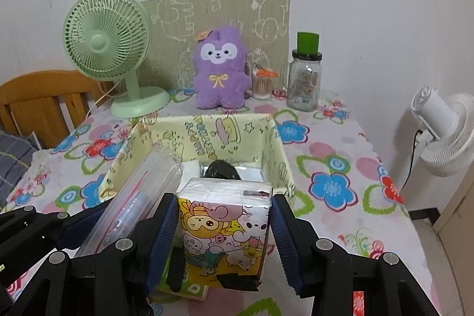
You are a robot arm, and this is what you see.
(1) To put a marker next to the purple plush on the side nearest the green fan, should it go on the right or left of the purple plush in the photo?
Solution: left
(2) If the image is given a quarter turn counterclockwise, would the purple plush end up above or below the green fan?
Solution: above
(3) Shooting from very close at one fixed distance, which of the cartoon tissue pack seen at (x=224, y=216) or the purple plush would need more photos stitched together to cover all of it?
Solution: the purple plush
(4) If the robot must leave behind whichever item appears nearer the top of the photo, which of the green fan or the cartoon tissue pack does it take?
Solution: the cartoon tissue pack
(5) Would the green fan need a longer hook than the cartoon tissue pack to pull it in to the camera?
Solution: yes
